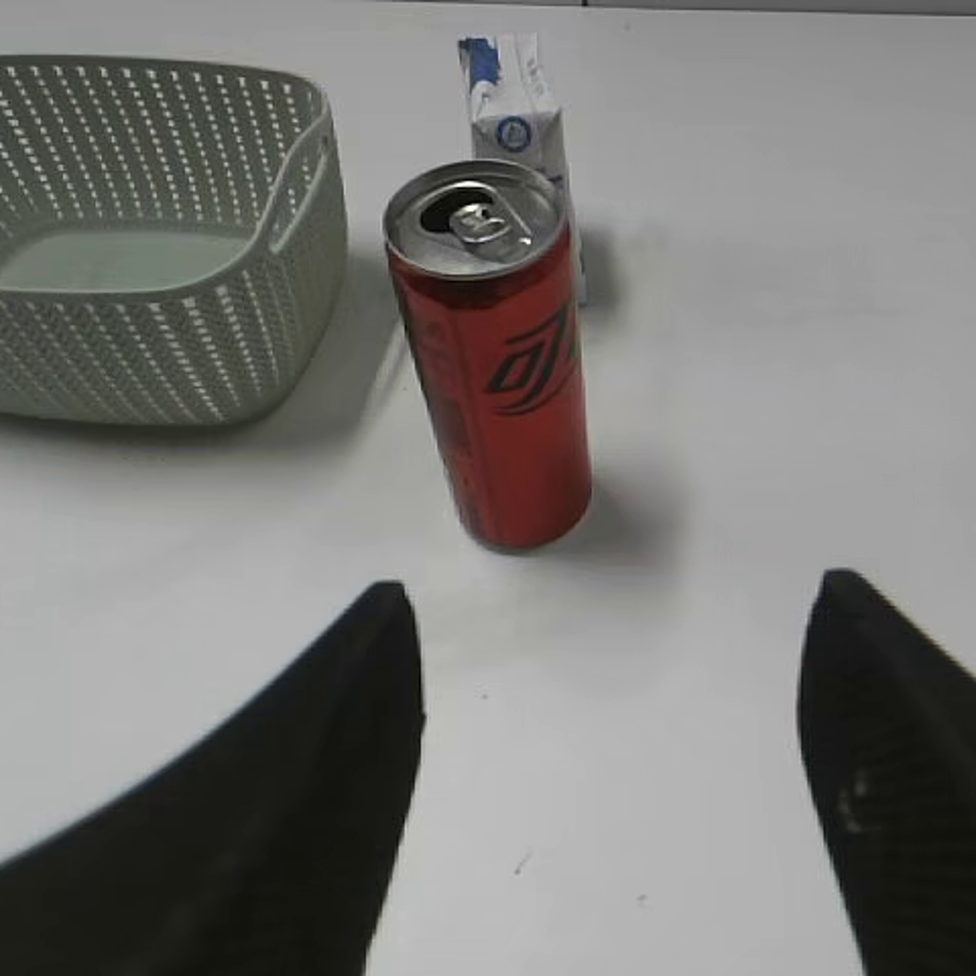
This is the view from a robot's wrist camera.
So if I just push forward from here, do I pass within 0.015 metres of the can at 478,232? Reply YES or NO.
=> NO
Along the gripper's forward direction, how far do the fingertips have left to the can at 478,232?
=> Roughly 7.3 inches.
